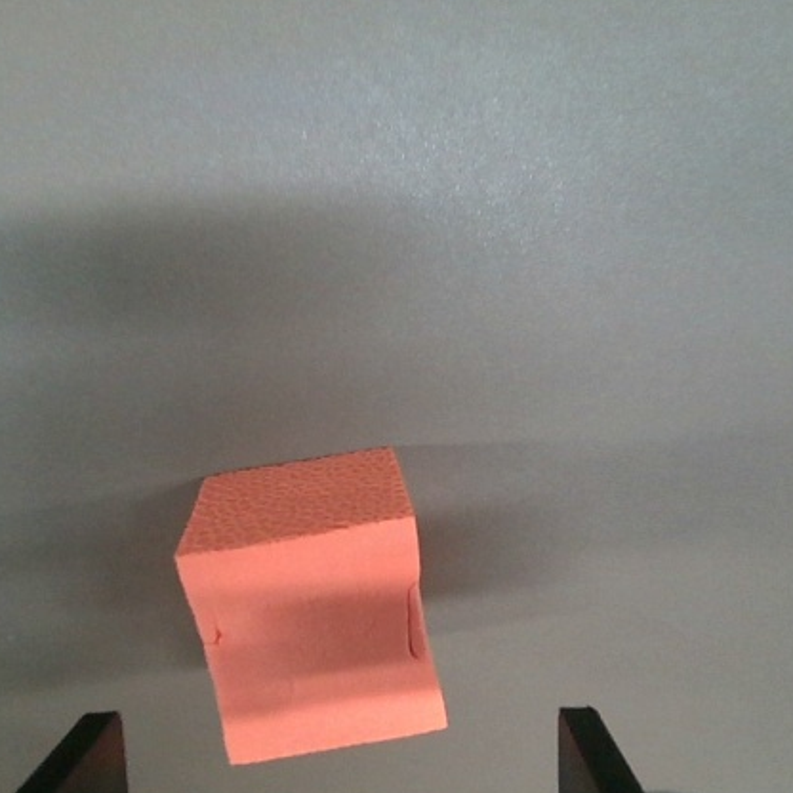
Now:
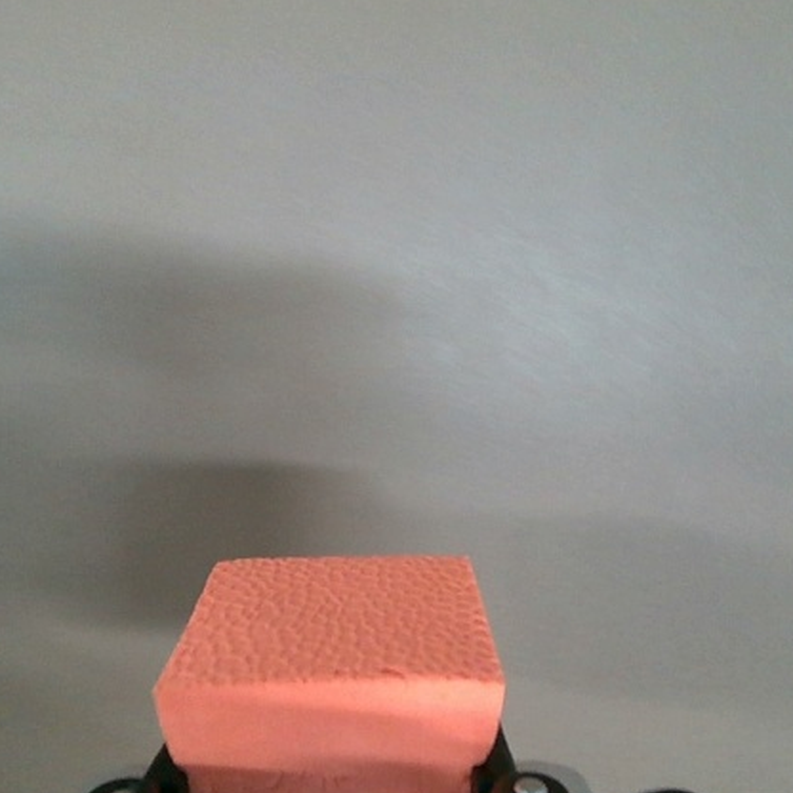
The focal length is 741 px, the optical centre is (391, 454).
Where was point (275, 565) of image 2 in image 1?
moved
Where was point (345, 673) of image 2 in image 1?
moved
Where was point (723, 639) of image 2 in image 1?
[503, 481]
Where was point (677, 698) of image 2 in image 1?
[472, 567]
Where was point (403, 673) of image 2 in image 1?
moved
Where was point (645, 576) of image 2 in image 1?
[372, 432]
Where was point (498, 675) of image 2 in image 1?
moved
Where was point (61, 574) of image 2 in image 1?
out of view
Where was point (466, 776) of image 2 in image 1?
on the gripper
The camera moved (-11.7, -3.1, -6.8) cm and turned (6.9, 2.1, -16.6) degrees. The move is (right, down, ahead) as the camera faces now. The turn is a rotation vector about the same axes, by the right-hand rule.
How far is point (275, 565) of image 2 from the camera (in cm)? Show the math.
Same point in image 1: it moved, so can't triangulate
Estimated depth ≈ 18.0 cm
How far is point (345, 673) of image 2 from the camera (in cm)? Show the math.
Same point in image 1: it moved, so can't triangulate
Estimated depth ≈ 13.4 cm
